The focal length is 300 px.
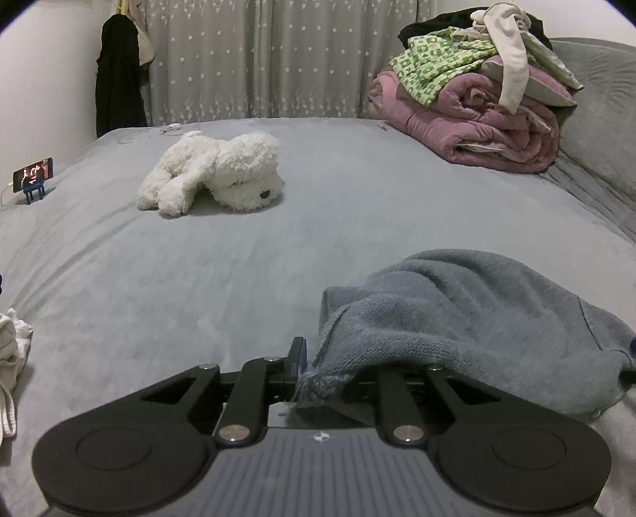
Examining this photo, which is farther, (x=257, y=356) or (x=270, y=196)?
(x=270, y=196)

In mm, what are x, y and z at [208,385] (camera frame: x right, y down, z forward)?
(-34, 33, 81)

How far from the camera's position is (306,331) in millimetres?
264

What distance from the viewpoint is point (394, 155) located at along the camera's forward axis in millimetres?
781

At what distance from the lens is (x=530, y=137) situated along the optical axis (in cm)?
77.7

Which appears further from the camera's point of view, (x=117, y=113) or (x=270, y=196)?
(x=117, y=113)

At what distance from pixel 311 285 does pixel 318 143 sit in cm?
67.1

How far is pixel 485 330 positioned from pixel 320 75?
2337 mm

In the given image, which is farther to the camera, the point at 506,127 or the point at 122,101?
the point at 122,101

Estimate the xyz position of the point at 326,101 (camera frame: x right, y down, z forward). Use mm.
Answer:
(45, -1388, 2074)

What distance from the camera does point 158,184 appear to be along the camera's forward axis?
1.515ft

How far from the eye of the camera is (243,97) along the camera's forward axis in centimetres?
195.6

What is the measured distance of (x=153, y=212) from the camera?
44.9cm

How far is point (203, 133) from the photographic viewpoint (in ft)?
3.333

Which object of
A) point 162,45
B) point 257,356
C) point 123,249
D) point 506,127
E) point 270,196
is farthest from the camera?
point 162,45

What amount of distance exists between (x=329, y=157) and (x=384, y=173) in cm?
16.0

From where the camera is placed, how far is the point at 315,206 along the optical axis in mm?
485

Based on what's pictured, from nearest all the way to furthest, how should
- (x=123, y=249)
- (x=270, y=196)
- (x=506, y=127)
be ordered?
(x=123, y=249) < (x=270, y=196) < (x=506, y=127)

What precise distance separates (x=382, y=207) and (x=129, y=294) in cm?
40.7

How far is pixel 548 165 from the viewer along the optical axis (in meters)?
0.810

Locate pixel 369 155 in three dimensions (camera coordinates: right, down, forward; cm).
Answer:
(13.4, -32.7, 75.3)

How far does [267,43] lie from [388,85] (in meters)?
0.982

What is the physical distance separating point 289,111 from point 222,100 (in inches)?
21.51
